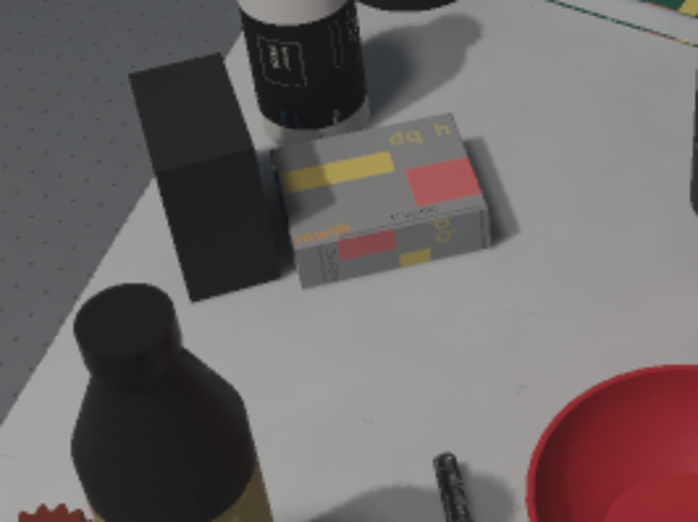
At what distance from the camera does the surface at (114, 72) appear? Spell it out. two hundred thirty-seven centimetres
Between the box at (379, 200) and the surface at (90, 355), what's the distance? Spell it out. twenty-seven centimetres
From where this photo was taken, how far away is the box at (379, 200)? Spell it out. seventy-two centimetres
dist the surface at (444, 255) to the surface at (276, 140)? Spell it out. twelve centimetres
